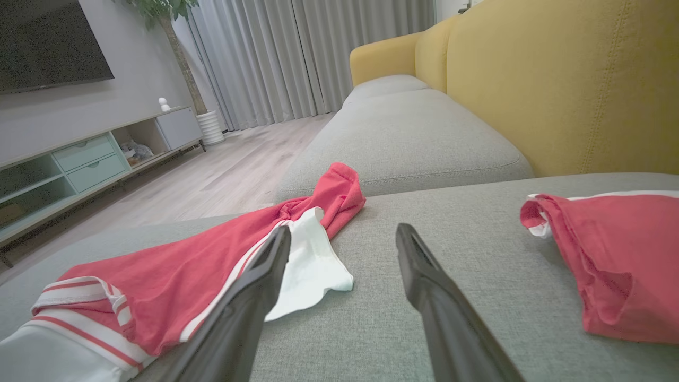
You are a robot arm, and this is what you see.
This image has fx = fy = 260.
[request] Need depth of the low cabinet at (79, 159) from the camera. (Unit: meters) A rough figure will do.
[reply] 1.67 m
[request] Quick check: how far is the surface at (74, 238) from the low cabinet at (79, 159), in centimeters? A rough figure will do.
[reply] 57 cm
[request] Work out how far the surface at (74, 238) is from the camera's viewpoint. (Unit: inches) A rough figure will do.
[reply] 58 in
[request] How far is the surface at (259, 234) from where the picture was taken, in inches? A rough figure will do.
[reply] 12 in
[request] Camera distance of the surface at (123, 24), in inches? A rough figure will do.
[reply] 93 in
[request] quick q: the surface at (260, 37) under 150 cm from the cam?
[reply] no
